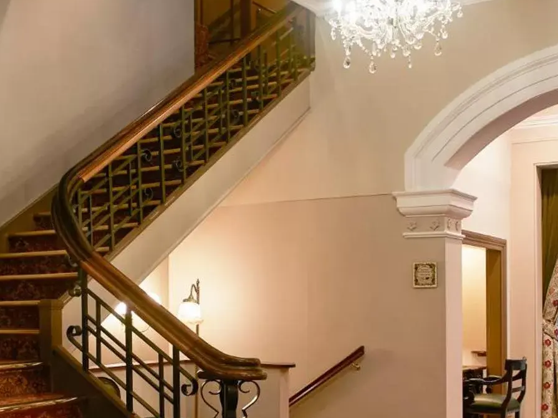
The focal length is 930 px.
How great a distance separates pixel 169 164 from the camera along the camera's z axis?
7134 millimetres

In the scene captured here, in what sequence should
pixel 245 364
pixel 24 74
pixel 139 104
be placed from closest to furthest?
pixel 245 364
pixel 24 74
pixel 139 104

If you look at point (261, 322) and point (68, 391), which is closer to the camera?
point (68, 391)

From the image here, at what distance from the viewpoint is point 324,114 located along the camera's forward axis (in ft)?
26.9

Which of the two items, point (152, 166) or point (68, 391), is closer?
point (68, 391)

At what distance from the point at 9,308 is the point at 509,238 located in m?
6.27

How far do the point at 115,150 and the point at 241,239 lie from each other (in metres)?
2.51

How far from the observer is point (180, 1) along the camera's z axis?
9398 mm

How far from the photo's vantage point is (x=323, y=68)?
822cm

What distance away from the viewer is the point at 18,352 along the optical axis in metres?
5.37

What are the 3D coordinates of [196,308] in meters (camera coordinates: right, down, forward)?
(-0.72, 0.87, 8.03)

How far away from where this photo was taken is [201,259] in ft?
28.8

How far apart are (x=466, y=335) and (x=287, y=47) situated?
4390mm

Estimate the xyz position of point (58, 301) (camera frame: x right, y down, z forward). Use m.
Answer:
(-1.30, 0.54, 5.36)

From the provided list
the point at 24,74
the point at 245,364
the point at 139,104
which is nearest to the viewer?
the point at 245,364

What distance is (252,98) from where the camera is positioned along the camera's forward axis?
8223mm

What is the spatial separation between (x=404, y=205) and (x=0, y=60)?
341 centimetres

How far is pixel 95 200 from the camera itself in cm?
733

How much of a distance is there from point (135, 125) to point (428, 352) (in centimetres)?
299

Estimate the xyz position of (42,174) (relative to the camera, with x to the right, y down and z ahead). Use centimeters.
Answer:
(-193, -28, 746)

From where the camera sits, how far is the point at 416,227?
7713 mm

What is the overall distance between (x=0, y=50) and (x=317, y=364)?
12.2 feet

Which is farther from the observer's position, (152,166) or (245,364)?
(152,166)
